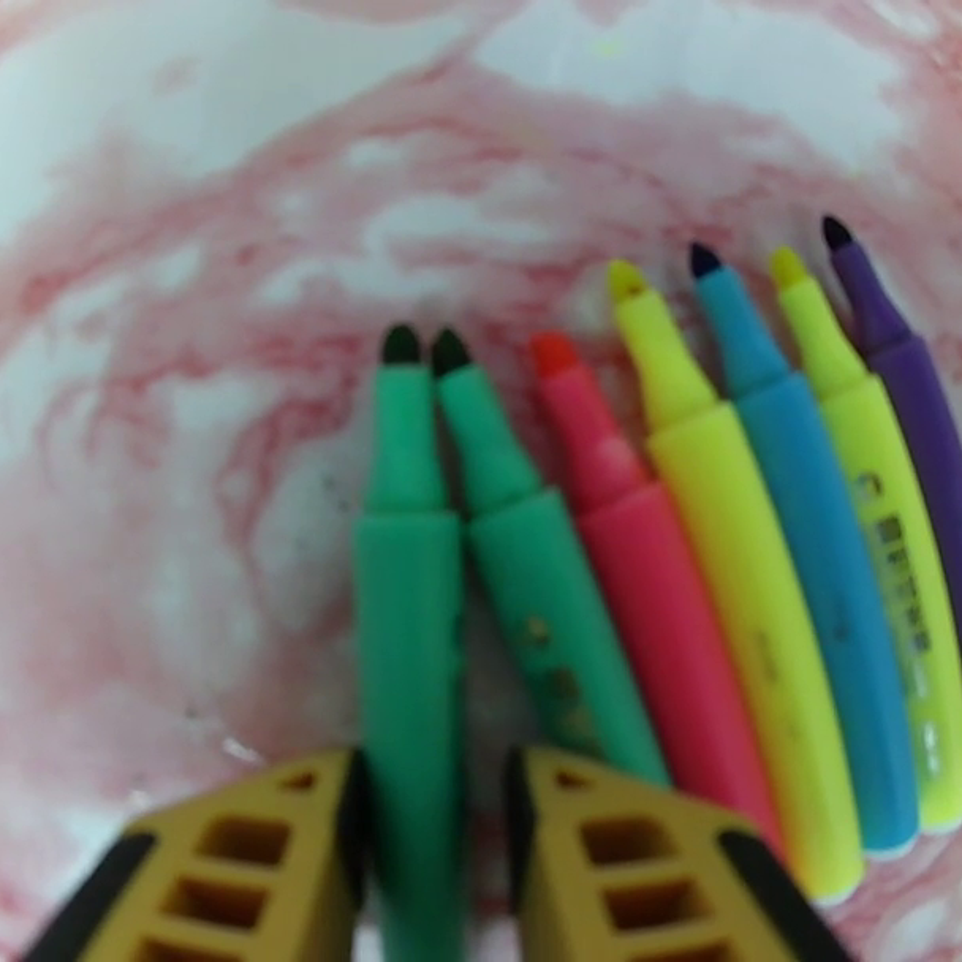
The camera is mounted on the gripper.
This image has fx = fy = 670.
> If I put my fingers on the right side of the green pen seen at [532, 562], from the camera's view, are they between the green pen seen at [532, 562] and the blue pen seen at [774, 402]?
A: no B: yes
B
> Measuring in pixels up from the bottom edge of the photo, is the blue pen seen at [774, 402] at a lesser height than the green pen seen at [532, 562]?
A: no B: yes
A
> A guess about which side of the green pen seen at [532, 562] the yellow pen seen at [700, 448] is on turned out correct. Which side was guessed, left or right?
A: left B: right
B
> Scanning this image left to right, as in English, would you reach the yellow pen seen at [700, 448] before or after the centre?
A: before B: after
B
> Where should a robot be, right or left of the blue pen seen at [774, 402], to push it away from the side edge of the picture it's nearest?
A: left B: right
B
